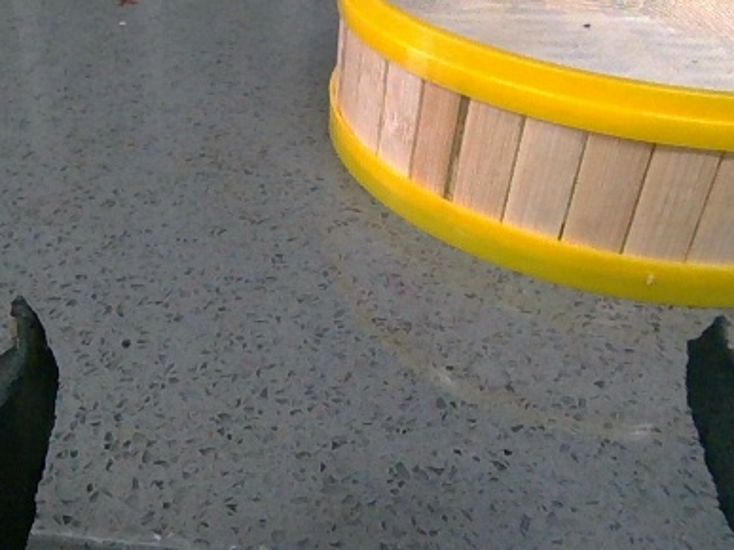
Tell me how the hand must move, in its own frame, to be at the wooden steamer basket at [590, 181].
right by 7.6 cm, down by 3.4 cm and forward by 11.4 cm
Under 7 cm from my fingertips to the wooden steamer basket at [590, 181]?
no
